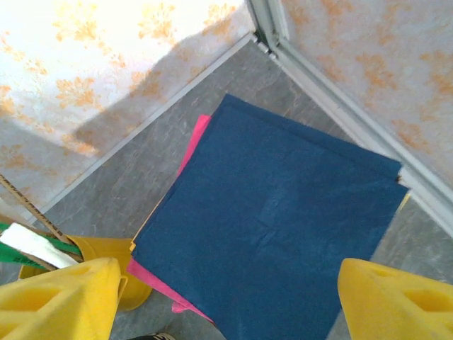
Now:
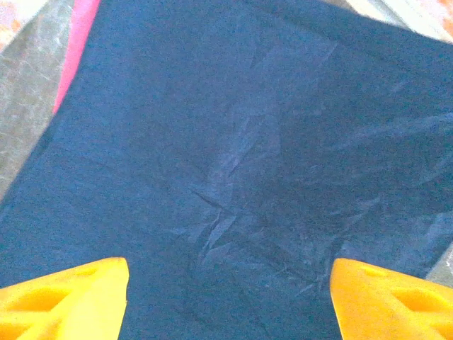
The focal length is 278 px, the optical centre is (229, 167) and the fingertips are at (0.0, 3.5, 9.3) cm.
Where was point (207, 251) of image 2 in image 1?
[260, 249]
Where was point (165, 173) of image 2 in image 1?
[239, 208]
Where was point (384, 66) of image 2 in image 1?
[345, 160]
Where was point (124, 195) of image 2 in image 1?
[214, 220]
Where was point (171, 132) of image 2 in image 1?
[242, 188]
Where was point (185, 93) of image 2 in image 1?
[251, 169]
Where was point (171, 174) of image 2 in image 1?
[242, 209]
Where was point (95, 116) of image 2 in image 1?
[201, 178]
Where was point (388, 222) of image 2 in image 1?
[351, 233]
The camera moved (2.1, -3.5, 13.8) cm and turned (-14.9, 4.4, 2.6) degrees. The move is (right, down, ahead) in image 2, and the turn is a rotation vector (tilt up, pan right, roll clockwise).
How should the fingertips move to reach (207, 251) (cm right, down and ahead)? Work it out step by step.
Match in image 1: (260, 249)
Lens distortion: small
Corrected for the turn = (260, 249) rotated by (14.9, -4.4, -2.6) degrees = (240, 173)
Shift in y = 173 - 251 = -78 px
Pixels from centre = 173 - 167 = 6 px
Depth = (focal length * move down - pixels from centre * move ahead) / shift = (278 * (-3.5) - 6 * 13.8) / (-78) = (-973 - 82.8) / (-78) = -1055.8 / (-78) = 13.5 cm
Right of the camera = (x - centre x) * depth / focal length = (207 - 229) * 13.5 / 278 = -1.1 cm
Down from the camera = (y - centre y) * depth / focal length = (251 - 167) * 13.5 / 278 = 4.1 cm
Offset = (right, down, depth) - fingertips = (-1.1, 4.1, 13.5) - (0.0, 3.5, 9.3) = (-1.1, 0.6, 4.2) cm
If I closed now, would that point be between the fingertips? no
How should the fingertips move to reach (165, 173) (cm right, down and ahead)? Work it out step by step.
Match in image 1: (239, 208)
Lens distortion: small
Corrected for the turn = (239, 208) rotated by (14.9, -4.4, -2.6) degrees = (218, 135)
Shift in x = 218 - 165 = 53 px
Pixels from centre = 218 - 229 = -11 px
Depth = (focal length * move right - pixels from centre * move ahead) / shift = (278 * 2.1 - (-11) * 13.8) / 53 = (583.8 - (-151.8)) / 53 = 735.6 / 53 = 13.9 cm
Right of the camera = (x - centre x) * depth / focal length = (165 - 229) * 13.9 / 278 = -3.2 cm
Down from the camera = (y - centre y) * depth / focal length = (173 - 167) * 13.9 / 278 = 0.3 cm
Offset = (right, down, depth) - fingertips = (-3.2, 0.3, 13.9) - (0.0, 3.5, 9.3) = (-3.2, -3.2, 4.6) cm
If I closed now, would that point be between the fingertips? no
